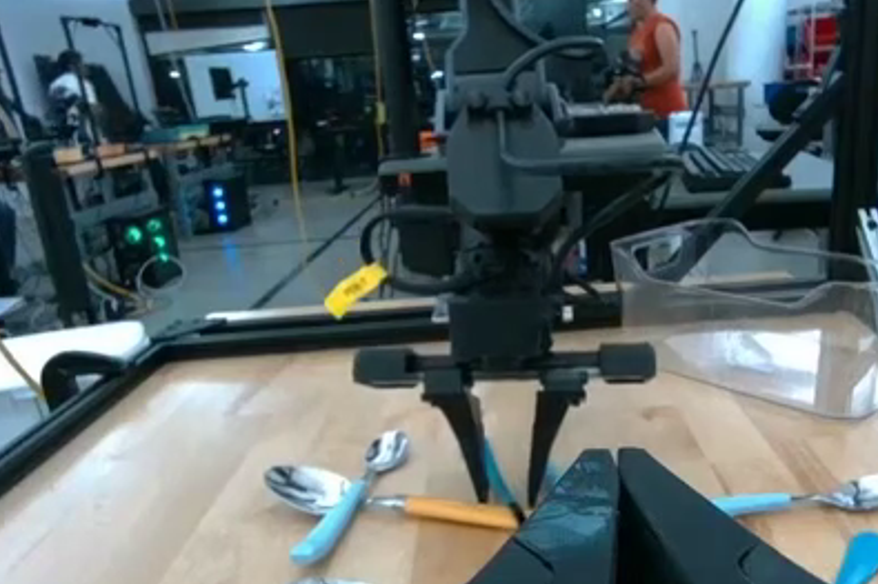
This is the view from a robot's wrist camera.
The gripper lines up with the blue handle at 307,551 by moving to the left.
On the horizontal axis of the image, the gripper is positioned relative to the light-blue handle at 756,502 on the left.
